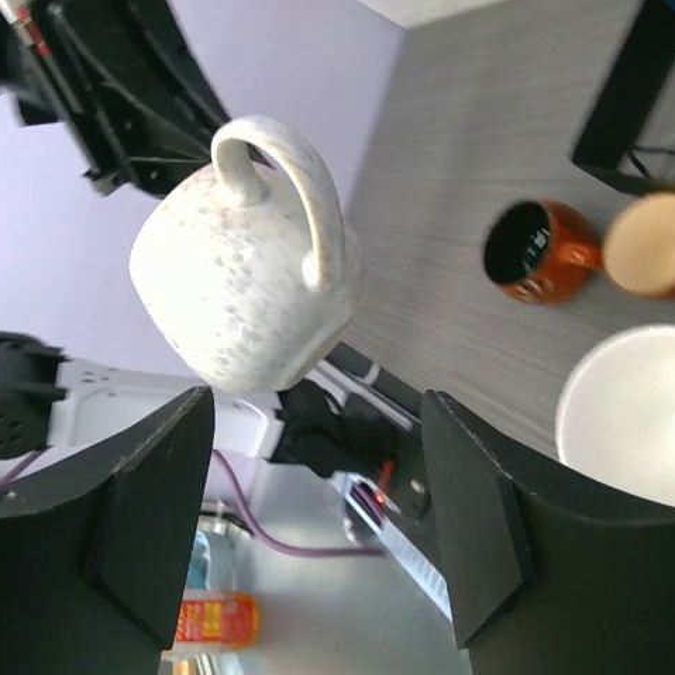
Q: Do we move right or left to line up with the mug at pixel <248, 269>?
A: Left.
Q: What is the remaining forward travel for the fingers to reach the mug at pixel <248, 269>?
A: 7.4 cm.
